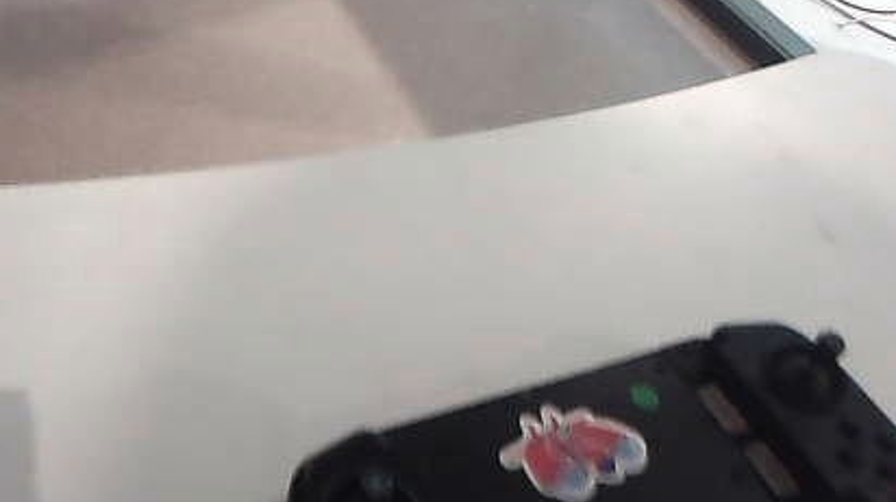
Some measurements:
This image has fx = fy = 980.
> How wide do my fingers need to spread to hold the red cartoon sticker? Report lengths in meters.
0.037 m
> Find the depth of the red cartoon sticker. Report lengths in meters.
0.323 m
